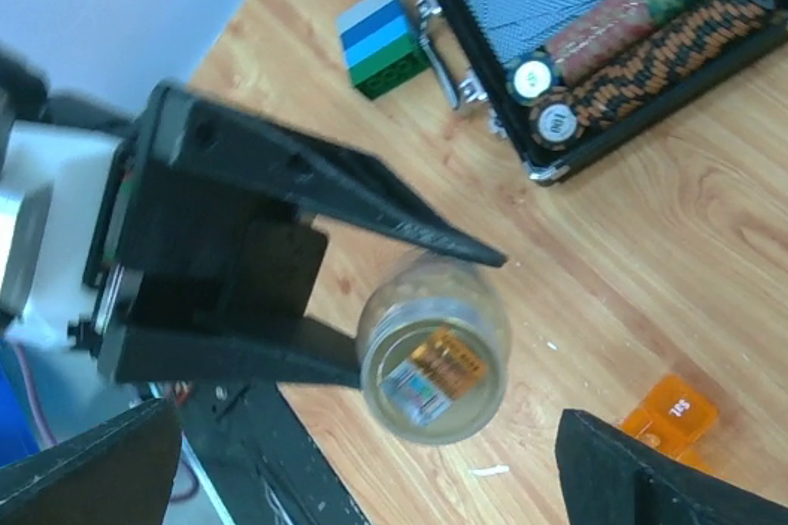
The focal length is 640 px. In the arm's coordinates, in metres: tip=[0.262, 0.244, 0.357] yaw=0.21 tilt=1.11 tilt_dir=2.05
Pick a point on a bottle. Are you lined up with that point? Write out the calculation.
Bottle: at (435, 330)
Going straight down, the gripper lands at: (427, 423)
Error right in the image ≈ 0.006 m
Error up in the image ≈ 0.025 m
Image right, in the arm's axes = (cos(yaw), sin(yaw)) = (cos(0.21), sin(0.21)) = (0.978, 0.208)
Image up, in the arm's axes = (-sin(yaw), cos(yaw)) = (-0.208, 0.978)
Move = error right × image right + error up × image up = 0.006 × (0.978, 0.208) + 0.025 × (-0.208, 0.978) = (0.001, 0.026) m
New position = tip + move = (0.262, 0.244) + (0.001, 0.026) = (0.263, 0.270) m
Length of the move = √(0.001² + 0.026²) = 0.026 m
Lined up (within 0.02 m)? 0.026 ≥ 0.02, so no
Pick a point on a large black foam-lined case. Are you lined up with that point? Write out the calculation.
Large black foam-lined case: at (548, 164)
Going straight down, the gripper lands at: (427, 423)
Error right in the image ≈ -0.033 m (as if seen from straight overhead; perspective puts the point's pixel right of the landing spot)
Error up in the image ≈ 0.195 m
Image right, in the arm's axes = (cos(yaw), sin(yaw)) = (cos(0.21), sin(0.21)) = (0.978, 0.208)
Image up, in the arm's axes = (-sin(yaw), cos(yaw)) = (-0.208, 0.978)
Move = error right × image right + error up × image up = -0.033 × (0.978, 0.208) + 0.195 × (-0.208, 0.978) = (-0.073, 0.184) m
New position = tip + move = (0.262, 0.244) + (-0.073, 0.184) = (0.189, 0.428) m
Length of the move = √((-0.073)² + 0.184²) = 0.198 m
Lined up (within 0.02 m)? 0.198 ≥ 0.02, so no
